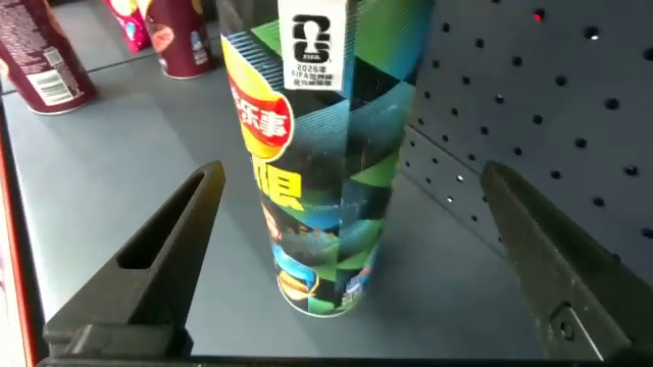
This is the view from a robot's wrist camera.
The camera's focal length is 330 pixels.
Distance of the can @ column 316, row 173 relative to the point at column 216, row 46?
Around 38.1 centimetres
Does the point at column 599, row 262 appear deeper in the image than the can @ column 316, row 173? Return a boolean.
False
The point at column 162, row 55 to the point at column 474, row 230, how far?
Around 37.8 centimetres
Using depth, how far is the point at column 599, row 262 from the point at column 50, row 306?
Around 29.0 centimetres
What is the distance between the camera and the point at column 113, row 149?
Around 32.2 centimetres
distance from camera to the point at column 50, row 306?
Around 22.0 centimetres
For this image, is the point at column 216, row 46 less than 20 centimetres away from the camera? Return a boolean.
False
